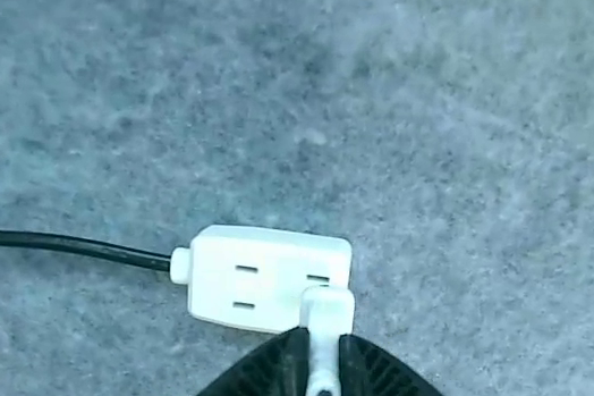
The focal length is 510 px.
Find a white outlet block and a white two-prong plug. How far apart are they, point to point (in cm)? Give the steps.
White outlet block: pixel (257, 274), depth ~ 15.2 cm
White two-prong plug: pixel (325, 310), depth ~ 14.2 cm
Gap across the image ~ 2.3 cm
Depth gap = 15.2 - 14.2 = 1.0 cm
Total distance = sqrt(gap across the image**2 + depth gap**2) = sqrt(2.3**2 + 1.0**2) = 2.5 cm
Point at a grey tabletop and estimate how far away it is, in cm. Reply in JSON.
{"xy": [528, 151], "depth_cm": 15.8}
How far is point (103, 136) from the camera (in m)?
0.162
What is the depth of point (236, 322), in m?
0.157
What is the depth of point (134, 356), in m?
0.184
